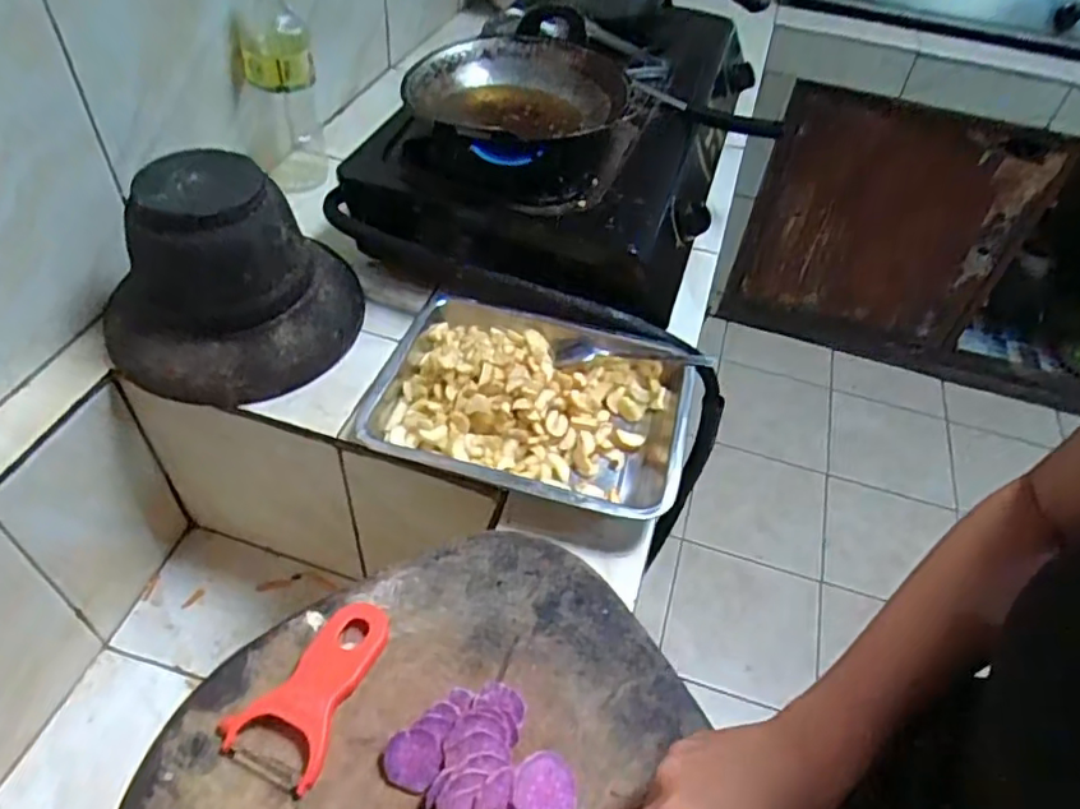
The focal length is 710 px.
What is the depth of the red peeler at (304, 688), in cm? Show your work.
Opposite edges: (389, 631), (294, 791)
True size ≈ 11.8 cm
Size in the image = √((389 - 294)² + (791 - 631)²) = 186 px
Distance = focal length × true size / size in the image = 710 × 11.8 / 186 = 45.0 cm
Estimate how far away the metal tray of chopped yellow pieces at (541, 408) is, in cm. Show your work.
Opposite edges: (379, 372), (683, 443)
True size ≈ 29.7 cm
Size in the image = √((683 - 379)² + (443 - 372)²) = 312 px
Distance = focal length × true size / size in the image = 710 × 29.7 / 312 = 67.6 cm
